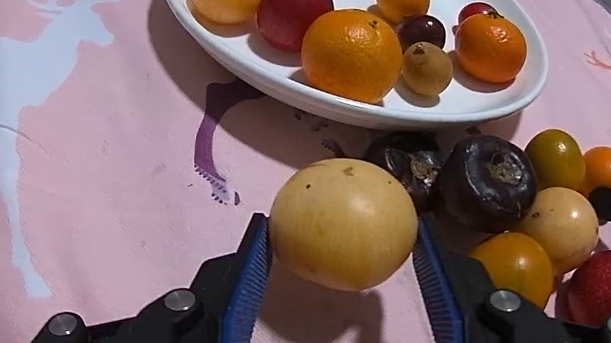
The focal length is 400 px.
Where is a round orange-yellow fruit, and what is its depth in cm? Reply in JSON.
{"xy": [348, 53], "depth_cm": 16.8}
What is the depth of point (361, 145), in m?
0.19
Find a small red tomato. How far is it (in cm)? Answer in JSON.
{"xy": [298, 0], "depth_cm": 19.2}
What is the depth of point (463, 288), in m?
0.08
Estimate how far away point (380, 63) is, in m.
0.17
